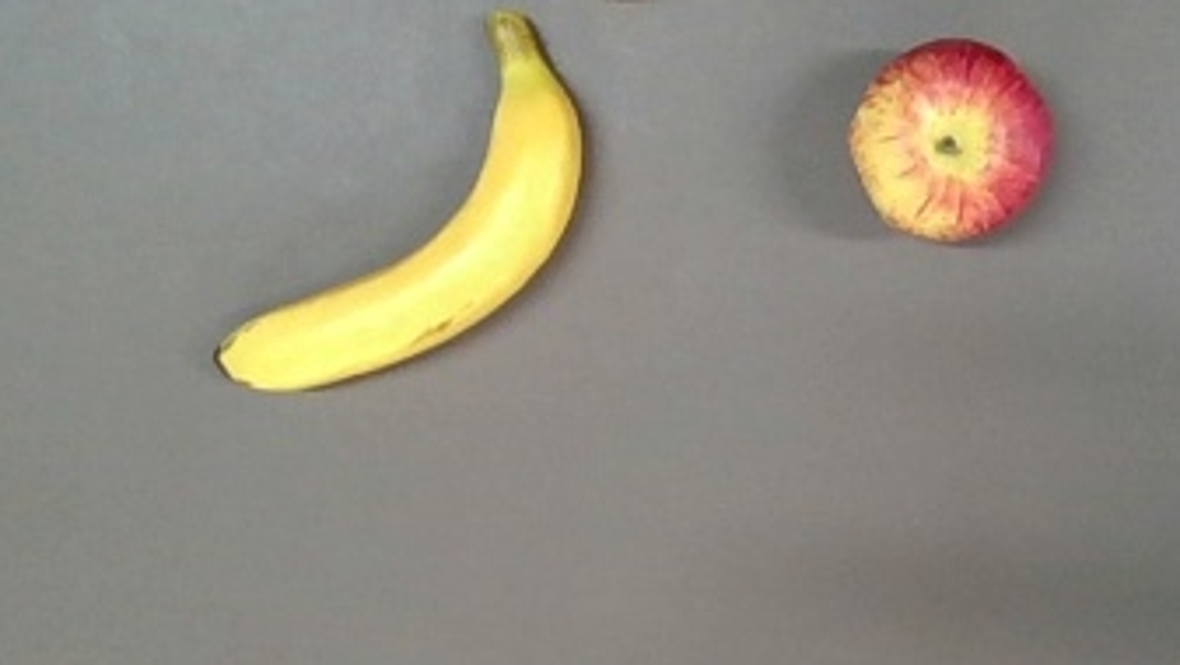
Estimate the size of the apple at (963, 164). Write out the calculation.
True size ≈ 7.3 cm
Edge pixels: (907, 51), (996, 229)
Size in pixels = √((996 − 907)² + (229 − 51)²) = 199 px
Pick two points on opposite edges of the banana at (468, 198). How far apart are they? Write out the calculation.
True size ≈ 16.0 cm
Edge pixels: (314, 387), (563, 84)
Size in pixels = √((563 − 314)² + (387 − 84)²) = 392 px
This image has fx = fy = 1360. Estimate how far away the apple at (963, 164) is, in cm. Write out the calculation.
Distance from the camera = focal length × true size ÷ size in pixels = 1360 × 7.3 ÷ 199 = 49.9 cm
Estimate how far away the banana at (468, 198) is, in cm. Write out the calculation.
Distance from the camera = focal length × true size ÷ size in pixels = 1360 × 16.0 ÷ 392 = 55.5 cm
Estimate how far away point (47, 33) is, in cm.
56.7
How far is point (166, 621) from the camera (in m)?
0.631
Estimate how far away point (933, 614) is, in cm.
60.7
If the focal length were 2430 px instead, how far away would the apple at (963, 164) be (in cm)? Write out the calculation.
Distance from the camera = focal length × true size ÷ size in pixels = 2430 × 7.3 ÷ 199 = 89.1 cm
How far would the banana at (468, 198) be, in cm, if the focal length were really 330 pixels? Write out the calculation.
Distance from the camera = focal length × true size ÷ size in pixels = 330 × 16.0 ÷ 392 = 13.5 cm
